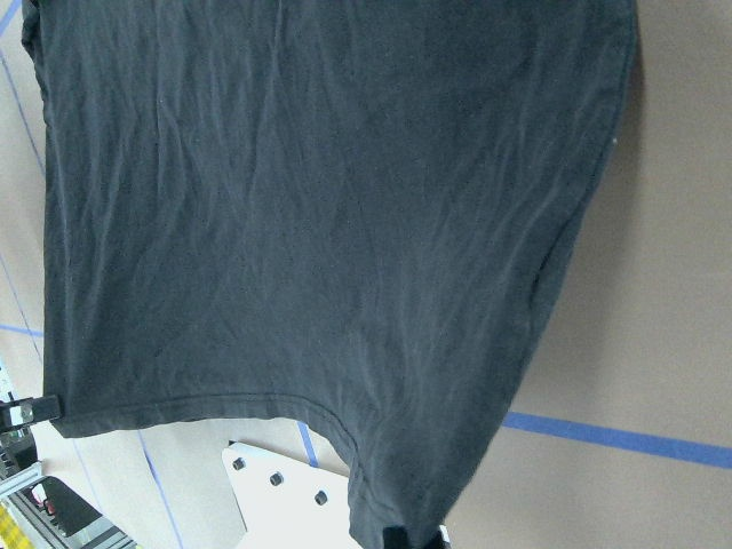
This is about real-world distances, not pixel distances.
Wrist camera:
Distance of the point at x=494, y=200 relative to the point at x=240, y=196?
It's about 200 millimeters.
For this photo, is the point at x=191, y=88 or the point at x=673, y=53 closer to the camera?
Going with the point at x=673, y=53.
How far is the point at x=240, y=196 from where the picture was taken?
375 millimeters.
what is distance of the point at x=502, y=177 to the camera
The point at x=502, y=177 sits about 237 millimeters away.
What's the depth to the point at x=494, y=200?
Estimated at 243 millimeters.
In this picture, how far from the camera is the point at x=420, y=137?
About 261 millimeters.
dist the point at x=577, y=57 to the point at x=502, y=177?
Looks like 57 millimeters.
